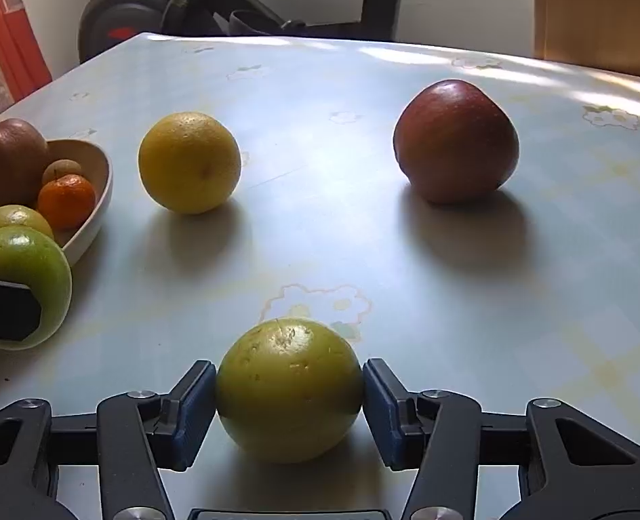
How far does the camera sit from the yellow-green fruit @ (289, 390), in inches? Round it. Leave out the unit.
5
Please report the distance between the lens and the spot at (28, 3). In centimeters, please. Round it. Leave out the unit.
101
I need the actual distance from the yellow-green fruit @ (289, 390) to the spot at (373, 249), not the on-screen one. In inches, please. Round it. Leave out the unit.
5
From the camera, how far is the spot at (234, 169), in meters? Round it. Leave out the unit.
0.26
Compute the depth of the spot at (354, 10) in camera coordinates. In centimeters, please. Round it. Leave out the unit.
108
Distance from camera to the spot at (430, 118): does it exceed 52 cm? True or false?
False.
